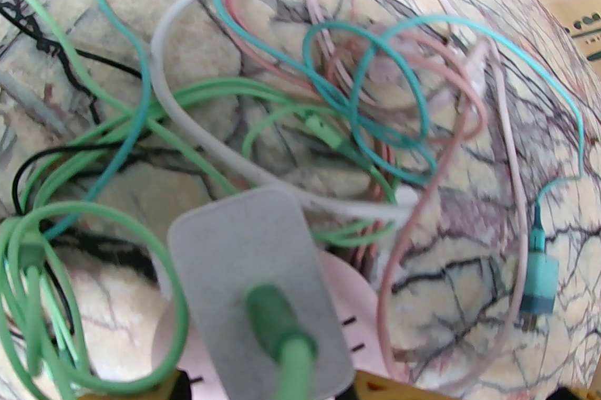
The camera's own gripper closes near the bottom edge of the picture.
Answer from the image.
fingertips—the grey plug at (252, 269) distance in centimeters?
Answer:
approx. 4 cm
